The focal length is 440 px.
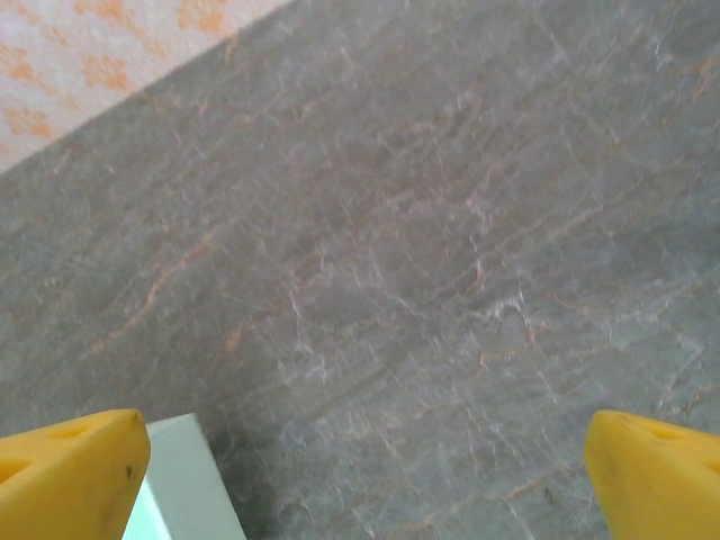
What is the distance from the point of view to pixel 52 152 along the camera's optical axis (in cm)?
57.3

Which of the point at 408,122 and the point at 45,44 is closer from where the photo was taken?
the point at 408,122

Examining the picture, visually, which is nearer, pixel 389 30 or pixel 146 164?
pixel 389 30

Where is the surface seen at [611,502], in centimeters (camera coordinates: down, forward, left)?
(4.6, 8.5, -4.8)

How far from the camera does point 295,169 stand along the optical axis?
372mm

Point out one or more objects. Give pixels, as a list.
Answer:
- box [180, 489]

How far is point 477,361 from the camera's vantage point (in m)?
0.259

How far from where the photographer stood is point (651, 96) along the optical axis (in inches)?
10.34

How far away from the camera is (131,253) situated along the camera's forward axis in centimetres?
43.3

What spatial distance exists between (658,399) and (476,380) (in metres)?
0.090

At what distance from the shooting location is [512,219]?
0.908 feet

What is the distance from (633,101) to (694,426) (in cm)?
18.7

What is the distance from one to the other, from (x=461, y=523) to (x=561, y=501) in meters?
0.054

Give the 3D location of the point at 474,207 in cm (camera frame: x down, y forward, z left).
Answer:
(-3.9, 29.1, -7.2)

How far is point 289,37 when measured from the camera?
43.2cm

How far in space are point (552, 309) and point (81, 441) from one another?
0.770 feet

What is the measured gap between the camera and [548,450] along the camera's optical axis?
0.229m

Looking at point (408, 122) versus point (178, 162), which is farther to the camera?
point (178, 162)
